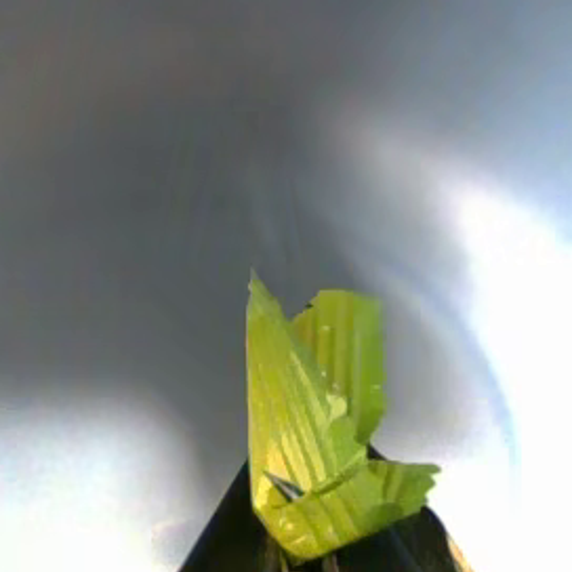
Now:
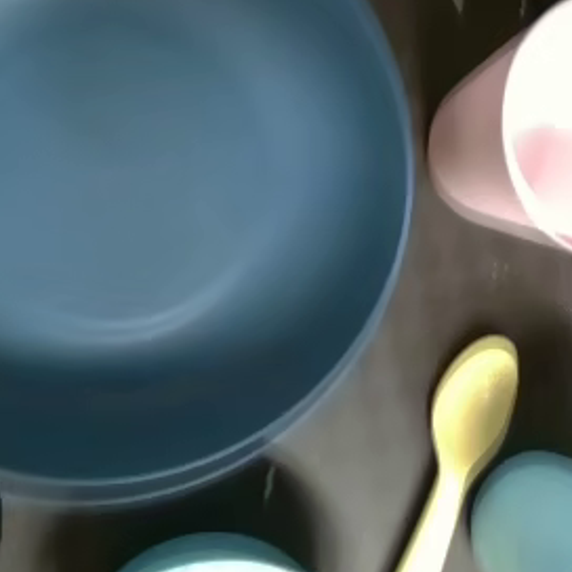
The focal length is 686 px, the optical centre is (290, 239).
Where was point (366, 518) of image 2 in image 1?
out of view
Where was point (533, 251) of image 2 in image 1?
out of view
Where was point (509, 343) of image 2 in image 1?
out of view
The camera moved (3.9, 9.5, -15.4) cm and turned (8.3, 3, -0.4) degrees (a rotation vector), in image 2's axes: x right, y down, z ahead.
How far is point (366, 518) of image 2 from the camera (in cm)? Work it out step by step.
Match in image 1: out of view, so can't triangulate
Estimated depth ≈ 28.0 cm
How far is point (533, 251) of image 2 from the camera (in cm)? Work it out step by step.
Match in image 1: out of view, so can't triangulate
Estimated depth ≈ 29.0 cm
